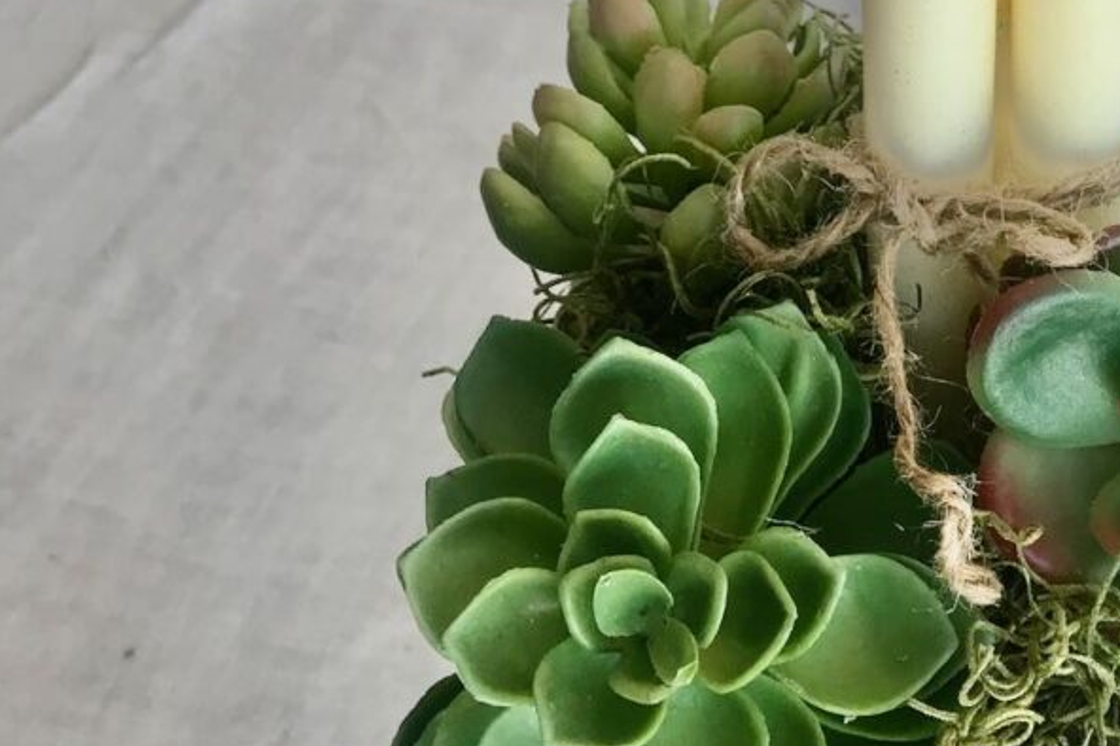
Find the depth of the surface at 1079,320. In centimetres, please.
About 43.0 centimetres.

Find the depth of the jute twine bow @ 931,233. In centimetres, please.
About 45.2 centimetres.

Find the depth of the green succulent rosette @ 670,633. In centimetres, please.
About 41.1 centimetres.

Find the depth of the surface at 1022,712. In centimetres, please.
About 42.3 centimetres.

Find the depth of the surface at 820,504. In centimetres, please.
About 45.0 centimetres.

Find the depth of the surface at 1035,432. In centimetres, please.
About 43.0 centimetres.

